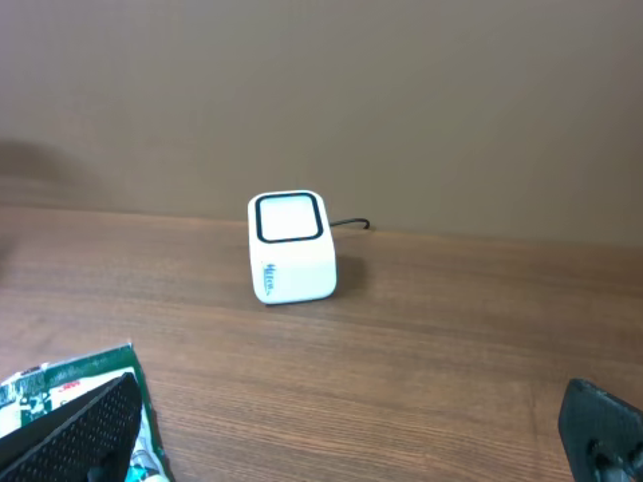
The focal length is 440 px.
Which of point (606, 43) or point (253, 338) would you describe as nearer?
point (253, 338)

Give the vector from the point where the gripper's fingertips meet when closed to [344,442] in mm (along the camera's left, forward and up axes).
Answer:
(-11, 214, -109)

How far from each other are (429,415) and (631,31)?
0.465m

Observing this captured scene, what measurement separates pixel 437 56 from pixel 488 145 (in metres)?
0.129

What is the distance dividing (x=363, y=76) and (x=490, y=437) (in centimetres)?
43.6

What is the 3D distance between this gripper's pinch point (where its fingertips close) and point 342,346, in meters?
0.316

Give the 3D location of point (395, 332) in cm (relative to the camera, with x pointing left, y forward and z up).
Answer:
(-7.3, 41.8, -8.9)

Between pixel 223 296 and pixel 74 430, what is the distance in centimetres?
42.6

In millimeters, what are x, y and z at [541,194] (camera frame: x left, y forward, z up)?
(-293, 557, 61)

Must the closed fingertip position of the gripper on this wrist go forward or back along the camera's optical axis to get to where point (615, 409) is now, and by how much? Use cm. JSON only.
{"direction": "back", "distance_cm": 2.2}

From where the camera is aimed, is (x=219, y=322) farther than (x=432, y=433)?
Yes

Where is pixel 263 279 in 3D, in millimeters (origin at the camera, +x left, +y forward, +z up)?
(60, 461, -40)

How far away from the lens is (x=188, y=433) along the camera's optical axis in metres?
0.325

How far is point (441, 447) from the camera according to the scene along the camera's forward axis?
298 millimetres

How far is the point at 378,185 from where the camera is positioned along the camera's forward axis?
615 millimetres

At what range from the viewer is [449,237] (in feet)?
1.978

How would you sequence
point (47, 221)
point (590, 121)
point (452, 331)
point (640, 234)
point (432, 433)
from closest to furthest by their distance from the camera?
point (432, 433)
point (452, 331)
point (590, 121)
point (640, 234)
point (47, 221)

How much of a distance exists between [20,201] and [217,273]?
1.619ft

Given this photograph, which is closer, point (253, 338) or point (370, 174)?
point (253, 338)

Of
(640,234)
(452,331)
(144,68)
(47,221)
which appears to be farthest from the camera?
(47,221)

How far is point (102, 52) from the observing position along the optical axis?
0.635m

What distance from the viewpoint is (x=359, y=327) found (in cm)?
42.8

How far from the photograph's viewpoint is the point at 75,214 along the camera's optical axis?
754 mm

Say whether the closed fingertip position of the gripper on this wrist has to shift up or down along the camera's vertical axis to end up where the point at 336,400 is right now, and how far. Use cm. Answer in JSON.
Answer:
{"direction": "down", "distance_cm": 9.2}

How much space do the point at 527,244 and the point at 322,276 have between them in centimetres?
30.0

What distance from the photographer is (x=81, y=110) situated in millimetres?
688

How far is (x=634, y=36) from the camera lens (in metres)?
0.453
